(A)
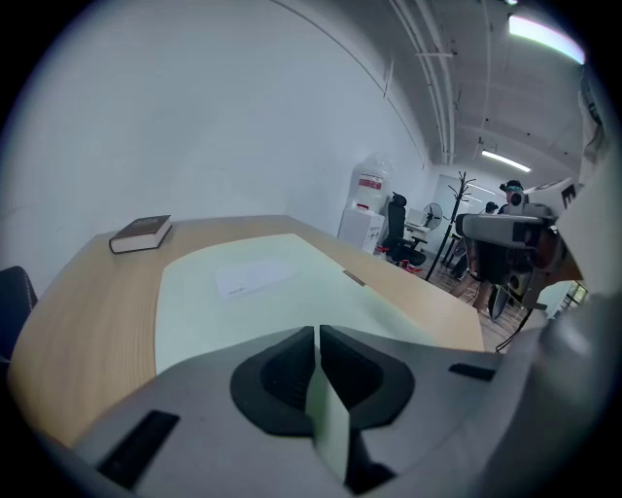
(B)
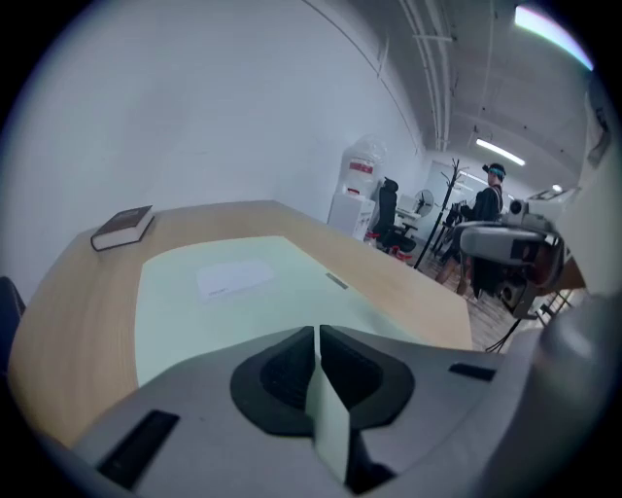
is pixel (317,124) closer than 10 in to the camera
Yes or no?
no
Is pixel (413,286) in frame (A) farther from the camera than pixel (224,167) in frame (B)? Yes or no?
no
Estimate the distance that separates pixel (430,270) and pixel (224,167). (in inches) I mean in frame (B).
about 125.9 in
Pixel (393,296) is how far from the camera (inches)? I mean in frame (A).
about 12.2 in
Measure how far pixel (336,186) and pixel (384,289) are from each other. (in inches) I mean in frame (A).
about 38.9 in
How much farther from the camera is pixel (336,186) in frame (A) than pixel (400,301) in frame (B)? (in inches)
32.7 in
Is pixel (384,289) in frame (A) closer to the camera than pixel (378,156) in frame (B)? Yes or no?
yes
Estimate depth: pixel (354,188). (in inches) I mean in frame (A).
about 47.8 in
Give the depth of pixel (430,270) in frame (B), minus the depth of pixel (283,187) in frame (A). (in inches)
58.4 in
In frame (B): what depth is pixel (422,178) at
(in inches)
about 133.2 in
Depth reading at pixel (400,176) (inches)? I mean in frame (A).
about 72.6 in
